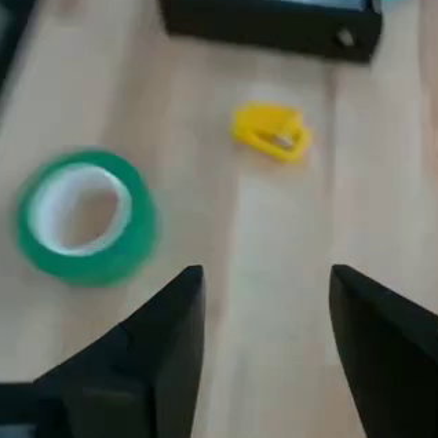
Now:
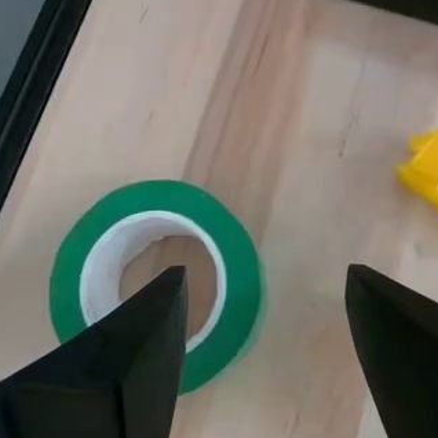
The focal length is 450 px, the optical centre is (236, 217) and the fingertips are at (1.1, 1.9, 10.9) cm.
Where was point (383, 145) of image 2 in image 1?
[221, 118]
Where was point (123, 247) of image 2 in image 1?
[63, 194]
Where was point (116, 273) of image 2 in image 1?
[59, 210]
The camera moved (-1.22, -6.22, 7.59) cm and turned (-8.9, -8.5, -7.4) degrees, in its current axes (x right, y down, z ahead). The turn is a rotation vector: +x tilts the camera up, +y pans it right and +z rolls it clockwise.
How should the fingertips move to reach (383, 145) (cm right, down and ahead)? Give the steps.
Same point in image 1: (221, 118)
Lens distortion: small
With the camera's turn undone = (221, 118) rotated by (8.9, 8.5, 7.4) degrees = (307, 44)
Shift in y = 44 - 145 = -101 px
Pixels from centre = 44 - 217 = -173 px
Depth = (focal length * move down - pixels from centre * move ahead) / shift = (450 * (-6.22) - (-173) * 7.59) / (-101) = (-2799 - (-1313.07)) / (-101) = -1485.93 / (-101) = 14.7 cm
Right of the camera = (x - centre x) * depth / focal length = (383 - 236) * 14.7 / 450 = 4.8 cm
Down from the camera = (y - centre y) * depth / focal length = (145 - 217) * 14.7 / 450 = -2.4 cm
Offset = (right, down, depth) - fingertips = (4.8, -2.4, 14.7) - (1.1, 1.9, 10.9) = (3.7, -4.3, 3.8) cm
Is that point where the fingertips would close? no
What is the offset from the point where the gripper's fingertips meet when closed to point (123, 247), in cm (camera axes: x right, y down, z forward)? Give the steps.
Same point in image 1: (63, 194)
Lens distortion: small
With the camera's turn undone = (63, 194) rotated by (8.9, 8.5, 7.4) degrees = (142, 108)
Shift in y = 108 - 247 = -139 px
Pixels from centre = 108 - 217 = -109 px
Depth = (focal length * move down - pixels from centre * move ahead) / shift = (450 * (-6.22) - (-109) * 7.59) / (-139) = (-2799 - (-827.31)) / (-139) = -1971.69 / (-139) = 14.2 cm
Right of the camera = (x - centre x) * depth / focal length = (123 - 236) * 14.2 / 450 = -3.6 cm
Down from the camera = (y - centre y) * depth / focal length = (247 - 217) * 14.2 / 450 = 0.9 cm
Offset = (right, down, depth) - fingertips = (-3.6, 0.9, 14.2) - (1.1, 1.9, 10.9) = (-4.7, -1.0, 3.3) cm
Is that point where the fingertips would close? no
